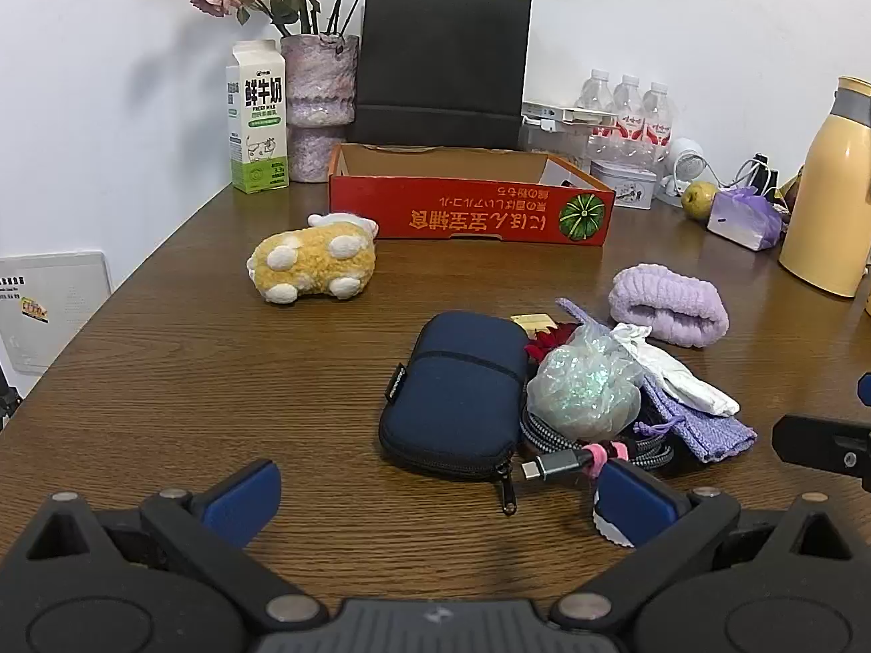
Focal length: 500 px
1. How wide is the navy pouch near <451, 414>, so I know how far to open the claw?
72 mm
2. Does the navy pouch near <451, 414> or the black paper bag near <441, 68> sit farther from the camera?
The black paper bag
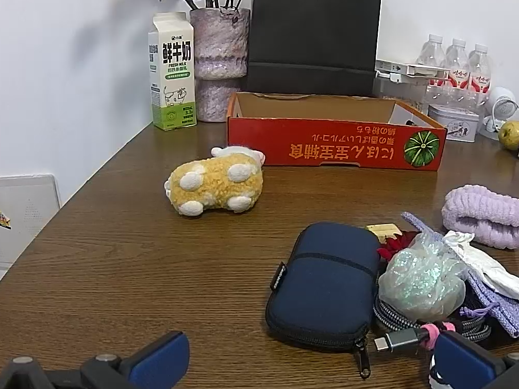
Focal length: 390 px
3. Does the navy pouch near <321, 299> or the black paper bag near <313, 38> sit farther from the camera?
The black paper bag
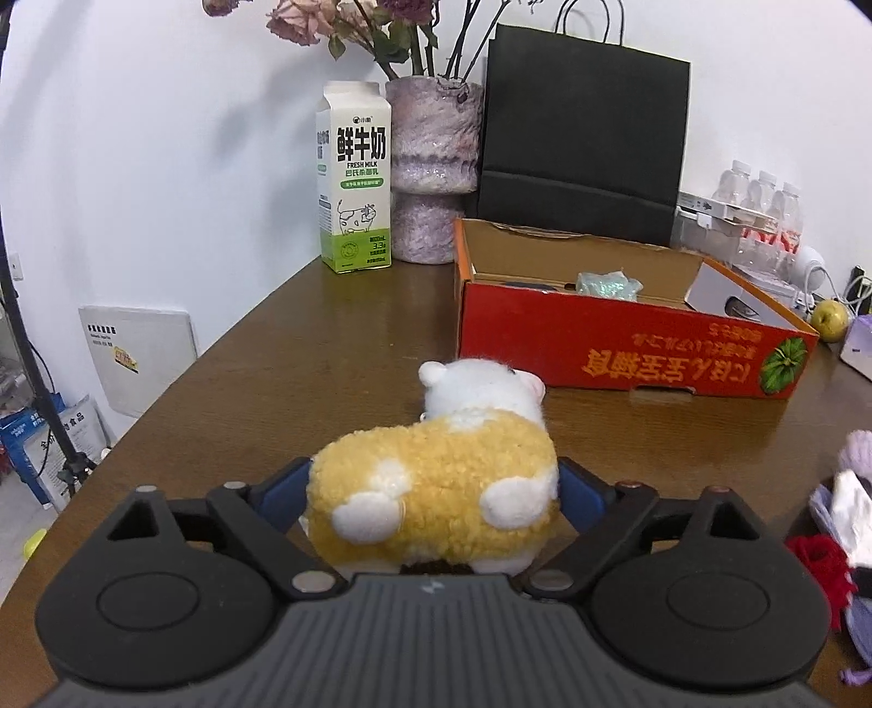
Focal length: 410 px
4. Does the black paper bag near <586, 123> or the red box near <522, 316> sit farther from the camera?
The black paper bag
